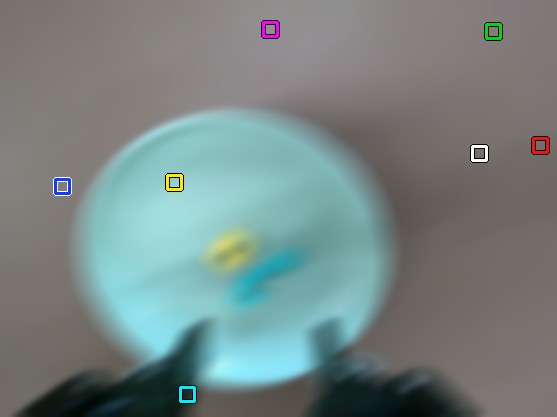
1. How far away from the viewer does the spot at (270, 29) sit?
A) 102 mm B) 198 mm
B) 198 mm
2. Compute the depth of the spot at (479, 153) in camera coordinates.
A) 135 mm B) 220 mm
B) 220 mm
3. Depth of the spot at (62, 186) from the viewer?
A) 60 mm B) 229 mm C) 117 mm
B) 229 mm
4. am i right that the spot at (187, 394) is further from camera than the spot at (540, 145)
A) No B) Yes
A) No
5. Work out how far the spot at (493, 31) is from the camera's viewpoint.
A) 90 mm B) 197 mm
B) 197 mm
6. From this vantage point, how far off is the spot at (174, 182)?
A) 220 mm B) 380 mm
A) 220 mm
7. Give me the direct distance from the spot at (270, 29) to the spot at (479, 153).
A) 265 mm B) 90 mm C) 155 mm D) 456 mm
C) 155 mm
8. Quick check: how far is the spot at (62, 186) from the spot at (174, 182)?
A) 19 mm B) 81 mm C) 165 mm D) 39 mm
B) 81 mm
